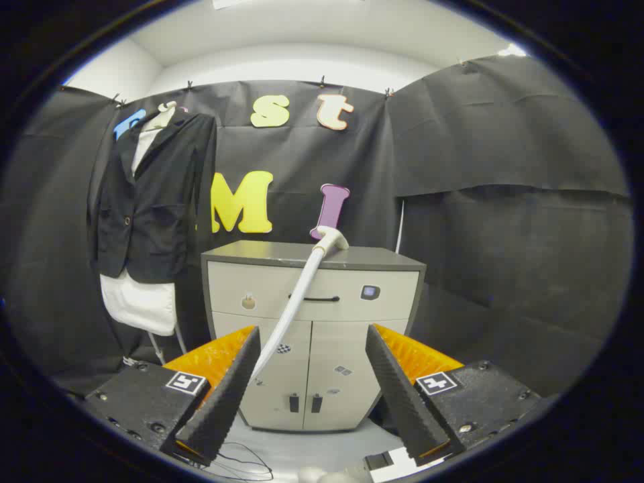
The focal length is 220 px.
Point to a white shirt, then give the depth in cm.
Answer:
(140, 305), 43.5 cm

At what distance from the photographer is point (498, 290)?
0.479 meters

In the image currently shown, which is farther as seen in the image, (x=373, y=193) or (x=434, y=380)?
(x=373, y=193)

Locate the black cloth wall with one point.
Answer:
[506, 201]

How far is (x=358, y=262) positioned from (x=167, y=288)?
0.513m

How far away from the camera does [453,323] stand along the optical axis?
0.642 metres

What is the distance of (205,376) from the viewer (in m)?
0.071

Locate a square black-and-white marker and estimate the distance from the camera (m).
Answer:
(186, 383), 0.056 m

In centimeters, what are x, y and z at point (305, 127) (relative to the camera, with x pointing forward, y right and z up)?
(92.4, -7.8, 64.9)

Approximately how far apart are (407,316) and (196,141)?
2.807 feet

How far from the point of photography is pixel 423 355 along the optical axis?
94 mm

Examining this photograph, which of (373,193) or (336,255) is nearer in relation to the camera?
(336,255)

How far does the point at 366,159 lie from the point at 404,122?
1.023 feet

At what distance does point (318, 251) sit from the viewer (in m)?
0.471

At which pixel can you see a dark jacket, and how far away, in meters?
(153, 201), 0.468 meters

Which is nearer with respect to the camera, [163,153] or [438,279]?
[163,153]

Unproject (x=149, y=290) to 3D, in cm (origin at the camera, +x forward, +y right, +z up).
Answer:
(44.7, -48.3, -15.5)

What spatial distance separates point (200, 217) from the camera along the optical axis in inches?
21.55

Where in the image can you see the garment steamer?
(301, 295)

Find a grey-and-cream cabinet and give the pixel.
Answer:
(365,322)

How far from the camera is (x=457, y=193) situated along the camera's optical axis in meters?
0.655

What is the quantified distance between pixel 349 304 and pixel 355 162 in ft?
2.571

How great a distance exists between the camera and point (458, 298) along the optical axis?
2.107 feet
